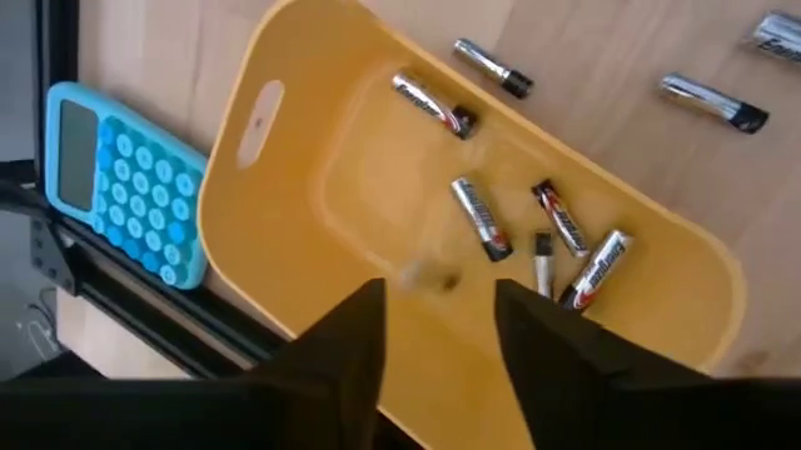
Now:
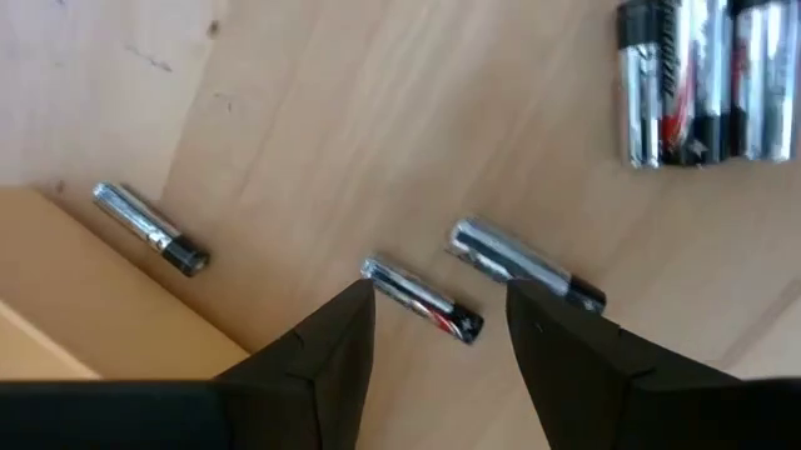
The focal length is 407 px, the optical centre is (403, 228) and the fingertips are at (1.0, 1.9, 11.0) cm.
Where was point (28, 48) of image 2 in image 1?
out of view
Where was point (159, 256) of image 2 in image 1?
[499, 86]
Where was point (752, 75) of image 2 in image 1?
out of view
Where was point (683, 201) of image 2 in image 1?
out of view
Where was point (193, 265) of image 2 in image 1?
[525, 89]
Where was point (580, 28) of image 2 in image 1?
out of view
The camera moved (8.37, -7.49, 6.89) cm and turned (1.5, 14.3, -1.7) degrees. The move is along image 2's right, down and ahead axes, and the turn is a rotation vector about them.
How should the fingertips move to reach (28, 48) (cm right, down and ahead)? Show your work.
In image 1: out of view, so can't triangulate
Estimated depth ≈ 13.7 cm
Right of the camera ≈ -12.8 cm
Down from the camera ≈ -6.2 cm
From the fingertips = (right, down, depth) - fingertips = (-12.8, -6.2, 13.7) - (1.0, 1.9, 11.0) = (-13.8, -8.1, 2.7) cm
Between the fingers? no
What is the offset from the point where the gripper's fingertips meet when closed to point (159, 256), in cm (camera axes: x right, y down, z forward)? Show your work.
In image 1: (499, 86)
Lens distortion: small
Corrected for the turn = (499, 86) rotated by (-1.5, -14.3, 1.7) degrees = (399, 103)
Shift in x = 399 - 159 = 240 px
Pixels from centre = 399 - 403 = -4 px
Depth = (focal length × move right - pixels from centre × move ahead) / shift = (407 × 8.37 - (-4) × 6.89) / 240 = (3406.59 - (-27.56)) / 240 = 3434.15 / 240 = 14.3 cm
Right of the camera = (x - centre x) × depth / focal length = (159 - 403) × 14.3 / 407 = -8.6 cm
Down from the camera = (y - centre y) × depth / focal length = (256 - 228) × 14.3 / 407 = 1.0 cm
From the fingertips = (right, down, depth) - fingertips = (-8.6, 1.0, 14.3) - (1.0, 1.9, 11.0) = (-9.6, -0.9, 3.3) cm
Between the fingers? no
